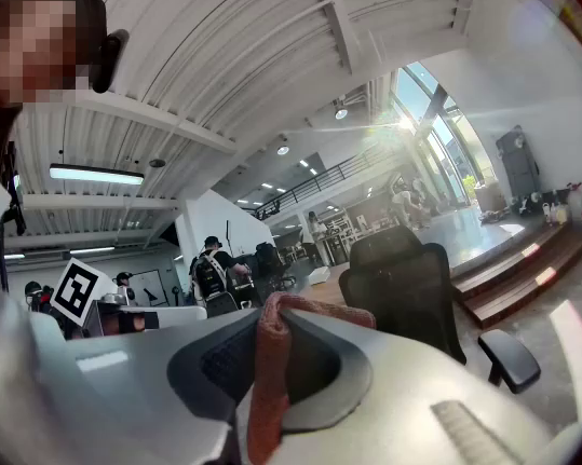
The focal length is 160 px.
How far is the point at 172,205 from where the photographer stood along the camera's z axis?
3.015 m

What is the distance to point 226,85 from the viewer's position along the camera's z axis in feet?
4.456

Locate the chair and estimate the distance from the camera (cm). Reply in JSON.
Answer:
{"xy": [403, 279], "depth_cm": 66.9}

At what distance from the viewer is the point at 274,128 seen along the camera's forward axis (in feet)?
6.616

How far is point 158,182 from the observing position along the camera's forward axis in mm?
2359

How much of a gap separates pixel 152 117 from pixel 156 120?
50 millimetres

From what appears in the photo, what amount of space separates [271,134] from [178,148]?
1385mm

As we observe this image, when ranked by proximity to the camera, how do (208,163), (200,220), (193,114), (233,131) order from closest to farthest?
(193,114) < (233,131) < (208,163) < (200,220)

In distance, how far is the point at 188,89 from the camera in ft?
3.898

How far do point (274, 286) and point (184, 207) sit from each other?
2.526m

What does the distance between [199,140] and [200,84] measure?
2.347ft

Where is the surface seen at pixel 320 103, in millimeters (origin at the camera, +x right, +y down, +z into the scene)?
(406, -1692, 1797)

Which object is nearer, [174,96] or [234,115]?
[174,96]

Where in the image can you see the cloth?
[264, 388]

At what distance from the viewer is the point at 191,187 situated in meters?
2.829

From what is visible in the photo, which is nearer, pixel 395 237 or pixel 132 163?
pixel 395 237

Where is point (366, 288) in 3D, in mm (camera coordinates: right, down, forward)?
(377, 279, 760)

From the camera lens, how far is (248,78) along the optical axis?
1357 mm

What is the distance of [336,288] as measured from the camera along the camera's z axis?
3.595 ft
